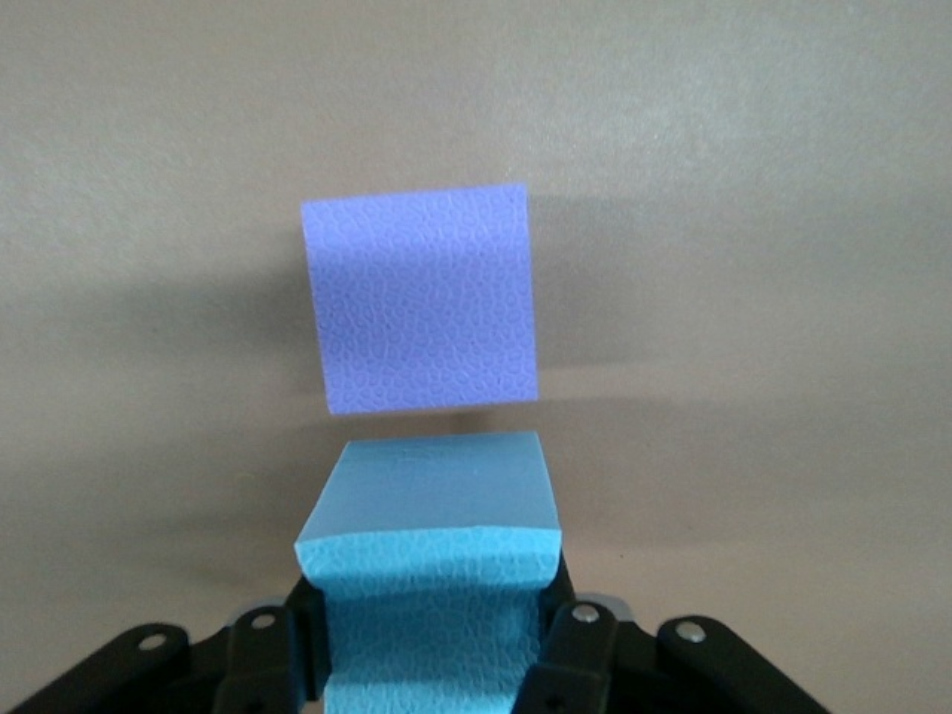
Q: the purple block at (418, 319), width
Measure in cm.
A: 5.8 centimeters
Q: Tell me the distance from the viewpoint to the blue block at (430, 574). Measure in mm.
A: 126 millimeters
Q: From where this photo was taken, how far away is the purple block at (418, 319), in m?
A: 0.155 meters
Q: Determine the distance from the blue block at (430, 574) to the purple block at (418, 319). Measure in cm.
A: 6.5 centimeters
